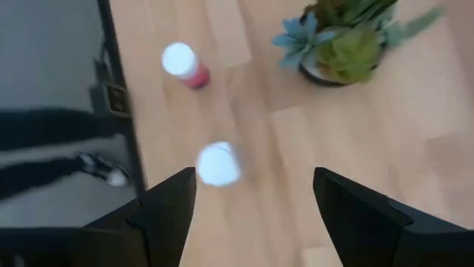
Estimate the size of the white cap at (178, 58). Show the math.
Real size ≈ 4.3 cm
Opposite edges: (163, 51), (197, 68)
Size in the image = √((197 - 163)² + (68 - 51)²) = 38 px
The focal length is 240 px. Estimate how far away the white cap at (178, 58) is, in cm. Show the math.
Depth = focal length × real size / size in the image = 240 × 4.3 / 38 = 27.2 cm
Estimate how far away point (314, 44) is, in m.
0.246
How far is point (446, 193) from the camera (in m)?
0.299
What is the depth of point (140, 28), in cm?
37.3
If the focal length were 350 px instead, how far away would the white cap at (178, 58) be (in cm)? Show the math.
Depth = focal length × real size / size in the image = 350 × 4.3 / 38 = 39.6 cm
